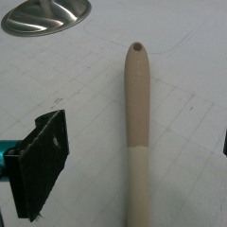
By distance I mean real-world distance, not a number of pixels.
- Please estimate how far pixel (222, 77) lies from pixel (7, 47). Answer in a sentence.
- That's roughly 27.5cm.
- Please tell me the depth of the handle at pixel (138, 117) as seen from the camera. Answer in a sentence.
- It's about 16.6cm away.
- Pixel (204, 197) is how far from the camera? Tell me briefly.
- About 13.2cm.
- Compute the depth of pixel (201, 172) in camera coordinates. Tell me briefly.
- 14.3cm or so.
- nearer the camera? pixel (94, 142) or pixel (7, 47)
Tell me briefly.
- Pixel (94, 142), by the look of it.
